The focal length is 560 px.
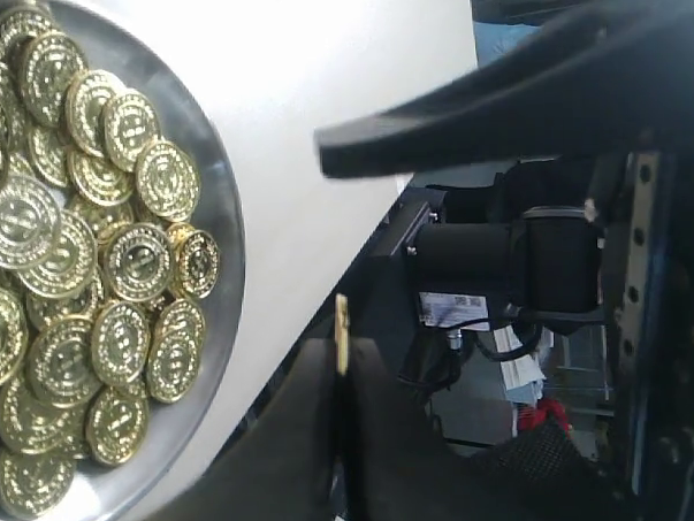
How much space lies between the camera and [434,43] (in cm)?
65.7

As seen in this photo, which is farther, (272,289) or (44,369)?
(272,289)

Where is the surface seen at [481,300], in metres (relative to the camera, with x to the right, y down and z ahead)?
(0.118, 0.035, 0.500)

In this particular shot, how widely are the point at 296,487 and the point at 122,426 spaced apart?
206 millimetres

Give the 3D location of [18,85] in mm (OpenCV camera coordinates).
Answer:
(-116, -62, 198)

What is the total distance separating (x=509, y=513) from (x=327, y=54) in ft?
1.32

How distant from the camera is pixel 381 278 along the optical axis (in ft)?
1.56

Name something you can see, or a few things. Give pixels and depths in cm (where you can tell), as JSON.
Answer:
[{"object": "lone coin", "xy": [342, 331]}, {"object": "plate", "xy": [229, 225], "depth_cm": 30.2}]

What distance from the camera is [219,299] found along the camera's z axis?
29.9cm

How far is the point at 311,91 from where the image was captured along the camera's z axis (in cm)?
40.1

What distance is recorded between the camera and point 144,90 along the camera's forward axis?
249mm

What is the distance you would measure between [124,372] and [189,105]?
0.411 feet

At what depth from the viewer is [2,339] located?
200 mm

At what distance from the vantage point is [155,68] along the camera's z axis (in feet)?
0.82

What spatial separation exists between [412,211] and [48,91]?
38.0 cm

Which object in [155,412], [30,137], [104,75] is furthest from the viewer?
[155,412]

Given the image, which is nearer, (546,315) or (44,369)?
(44,369)

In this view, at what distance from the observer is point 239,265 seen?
0.31 m
